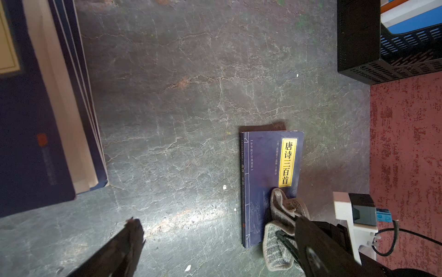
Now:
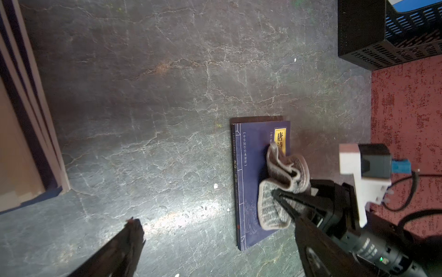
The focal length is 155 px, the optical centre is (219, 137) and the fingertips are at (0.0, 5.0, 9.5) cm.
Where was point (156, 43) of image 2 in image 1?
[179, 62]
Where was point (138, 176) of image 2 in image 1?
[161, 174]
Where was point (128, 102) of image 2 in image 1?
[155, 111]
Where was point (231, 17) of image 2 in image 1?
[241, 39]
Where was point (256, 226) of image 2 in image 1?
[259, 226]
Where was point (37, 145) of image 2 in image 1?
[94, 144]
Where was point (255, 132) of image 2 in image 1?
[261, 140]
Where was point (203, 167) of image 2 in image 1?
[214, 170]
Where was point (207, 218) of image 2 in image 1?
[217, 216]
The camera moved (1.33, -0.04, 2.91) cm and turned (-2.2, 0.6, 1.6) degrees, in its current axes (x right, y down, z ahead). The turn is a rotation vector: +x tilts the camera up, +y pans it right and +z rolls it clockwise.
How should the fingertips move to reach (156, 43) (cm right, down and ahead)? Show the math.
Match in image 1: (179, 62)
Lens distortion: small
Corrected for the turn = (179, 62) rotated by (2.2, -0.6, -1.6) degrees = (174, 55)
Disparity in x = 174 - 156 = 18 px
Pixels from centre = 174 - 219 = -45 px
Depth = (focal length * move right - pixels from centre * move ahead) / disparity = (155 * 1.33 - (-45) * 2.91) / 18 = (206.15 - (-130.95)) / 18 = 337.1 / 18 = 18.7 cm
Right of the camera ≈ -7.6 cm
Down from the camera ≈ -10.6 cm
From the fingertips = (right, down, depth) - fingertips = (-7.6, -10.6, 18.7) - (0.0, 5.0, 9.5) = (-7.6, -15.6, 9.2) cm
Would closing now pinch that exact spot? no
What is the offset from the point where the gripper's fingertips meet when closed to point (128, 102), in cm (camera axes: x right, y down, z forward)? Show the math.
Match in image 1: (155, 111)
Lens distortion: small
Corrected for the turn = (155, 111) rotated by (2.2, -0.6, -1.6) degrees = (152, 107)
Disparity in x = 152 - 128 = 24 px
Pixels from centre = 152 - 219 = -67 px
Depth = (focal length * move right - pixels from centre * move ahead) / disparity = (155 * 1.33 - (-67) * 2.91) / 24 = (206.15 - (-194.97)) / 24 = 401.12 / 24 = 16.7 cm
Right of the camera ≈ -9.8 cm
Down from the camera ≈ -3.6 cm
From the fingertips = (right, down, depth) - fingertips = (-9.8, -3.6, 16.7) - (0.0, 5.0, 9.5) = (-9.8, -8.6, 7.2) cm
Would closing now pinch that exact spot? no
